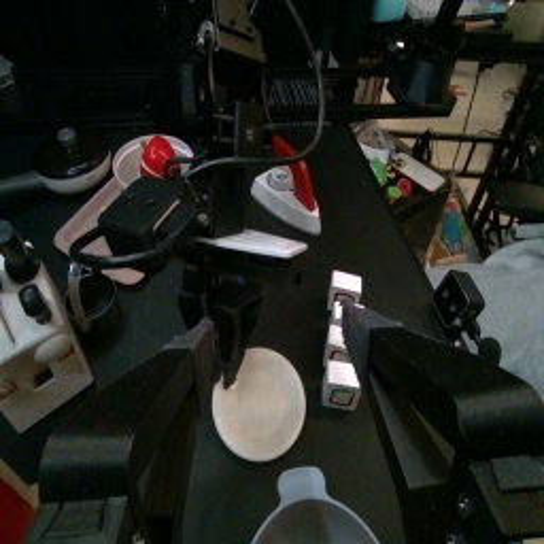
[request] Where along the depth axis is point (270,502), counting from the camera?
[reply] Around 29.5 centimetres.
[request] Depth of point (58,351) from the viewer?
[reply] Around 28.6 centimetres.
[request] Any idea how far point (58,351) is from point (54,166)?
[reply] Around 31.8 centimetres.
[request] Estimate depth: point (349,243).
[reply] Around 48.8 centimetres.
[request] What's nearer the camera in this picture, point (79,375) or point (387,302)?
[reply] Point (79,375).
